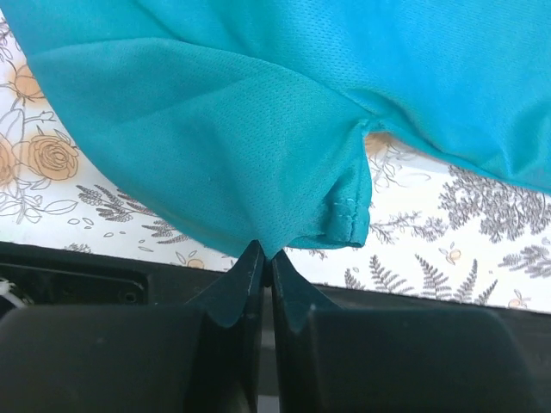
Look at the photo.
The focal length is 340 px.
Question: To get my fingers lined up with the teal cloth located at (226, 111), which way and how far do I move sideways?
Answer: 0.6 in to the left.

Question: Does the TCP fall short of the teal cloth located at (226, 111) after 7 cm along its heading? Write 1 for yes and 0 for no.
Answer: 0

